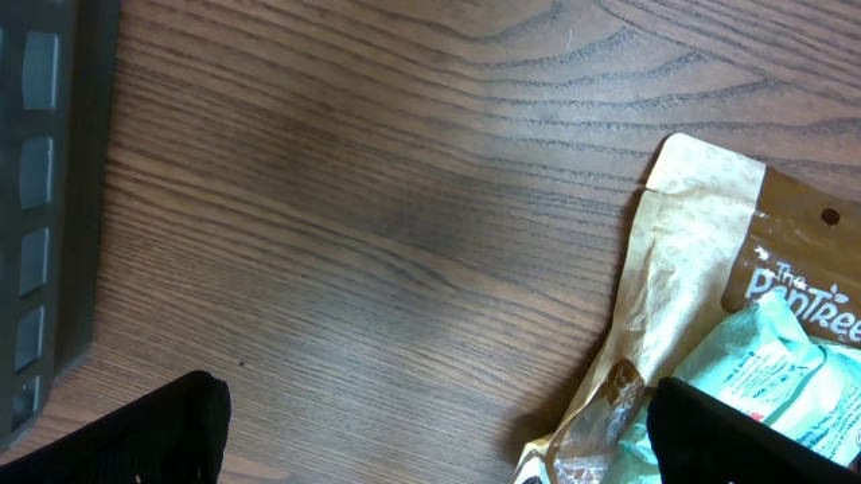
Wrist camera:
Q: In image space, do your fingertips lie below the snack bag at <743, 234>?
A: yes
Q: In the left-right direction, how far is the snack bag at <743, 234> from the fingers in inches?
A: 5.4 to the right
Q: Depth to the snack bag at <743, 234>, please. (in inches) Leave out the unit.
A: 7.4
